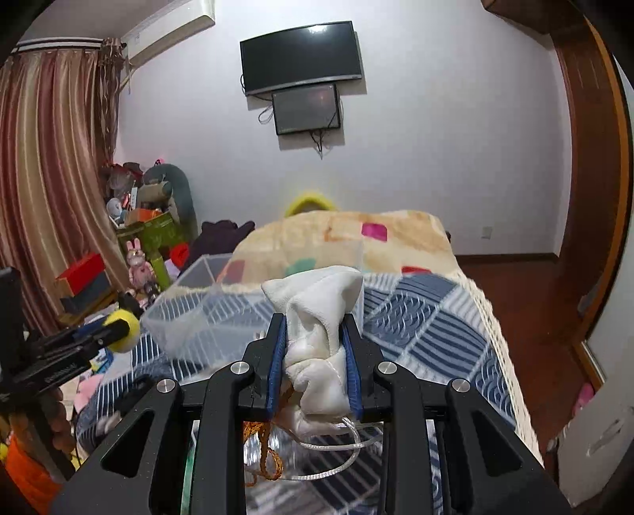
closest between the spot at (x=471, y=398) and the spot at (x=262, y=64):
spot at (x=471, y=398)
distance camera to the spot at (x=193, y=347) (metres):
0.245
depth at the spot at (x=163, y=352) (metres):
0.273
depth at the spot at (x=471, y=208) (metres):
1.407
